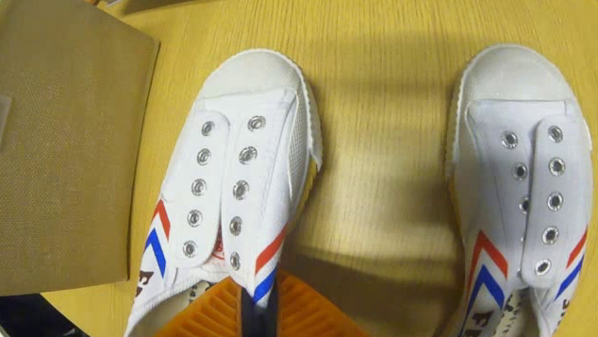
**Question:** Is point (449, 325) at a shallower depth than point (117, 65)? Return JSON.
**Answer:** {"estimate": true}

**Question:** please estimate depth for point (125, 57)
Answer in centimeters. Return JSON.
**Answer:** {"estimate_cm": 22.9}

**Question:** I need to know: is point (473, 302) over 5 centimetres from the camera? Return JSON.
**Answer:** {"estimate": true}

**Question:** How do point (361, 206) and point (199, 151) compare, which is closer to the camera? Return JSON.
**Answer:** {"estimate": "point (199, 151)"}

